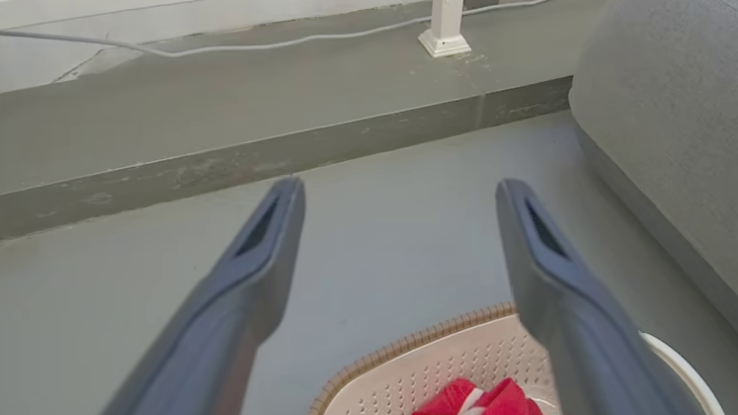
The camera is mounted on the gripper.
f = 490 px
From where this photo was taken, how far away is point 541,249?
Answer: 8.2 cm
what is distance of the basket seen at 367,411 to the camera
Answer: 41.1 cm
Which is nearer to the camera, would you say: point 124,321 or point 135,15?
Answer: Point 124,321
what depth is point 643,306 at
Answer: 56.2 cm
Who is nearer to the camera, point 647,184 or point 223,200?
Answer: Point 647,184
What depth would a depth sensor at the camera report for point 677,286?
Answer: 57.8 cm
The basket seen at 367,411 from point 677,286, distance?
Answer: 41.8 cm
